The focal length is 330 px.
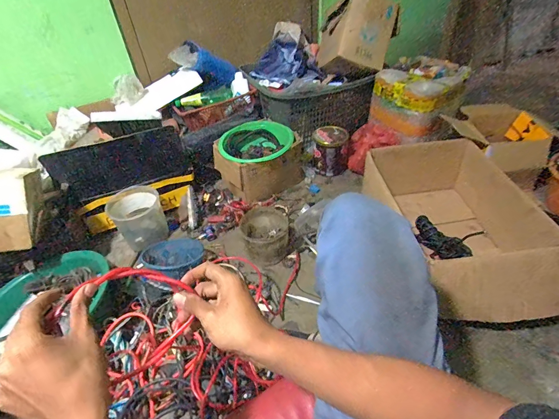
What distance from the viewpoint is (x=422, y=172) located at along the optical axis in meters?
1.07

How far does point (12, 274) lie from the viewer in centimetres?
91.7

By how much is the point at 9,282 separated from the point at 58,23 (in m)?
0.80

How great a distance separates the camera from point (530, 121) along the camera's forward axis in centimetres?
102.9

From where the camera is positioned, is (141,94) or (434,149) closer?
(434,149)

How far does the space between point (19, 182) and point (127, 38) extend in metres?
0.69

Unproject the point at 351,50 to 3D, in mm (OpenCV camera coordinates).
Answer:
(248, -549, 1134)

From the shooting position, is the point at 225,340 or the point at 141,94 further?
the point at 141,94

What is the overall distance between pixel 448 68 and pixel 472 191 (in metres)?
0.49

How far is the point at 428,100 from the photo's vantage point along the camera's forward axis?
1.03m

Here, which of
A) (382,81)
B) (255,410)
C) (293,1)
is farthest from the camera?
(293,1)

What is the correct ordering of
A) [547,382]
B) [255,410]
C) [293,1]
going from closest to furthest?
[255,410], [547,382], [293,1]

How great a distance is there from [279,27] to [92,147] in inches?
33.57

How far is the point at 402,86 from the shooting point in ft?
3.64

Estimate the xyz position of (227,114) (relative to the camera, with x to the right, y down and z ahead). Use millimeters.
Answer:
(-197, -362, 1261)

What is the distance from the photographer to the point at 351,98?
3.975ft

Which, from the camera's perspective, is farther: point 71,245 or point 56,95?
point 56,95

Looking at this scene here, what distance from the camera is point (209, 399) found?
28.02 inches

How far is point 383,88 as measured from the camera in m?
1.16

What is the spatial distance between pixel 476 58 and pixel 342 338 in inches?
40.17

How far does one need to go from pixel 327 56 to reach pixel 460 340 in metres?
1.02

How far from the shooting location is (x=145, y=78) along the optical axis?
1.29 metres

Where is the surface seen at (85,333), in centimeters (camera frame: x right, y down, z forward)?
(-19.6, 12.6, 33.3)
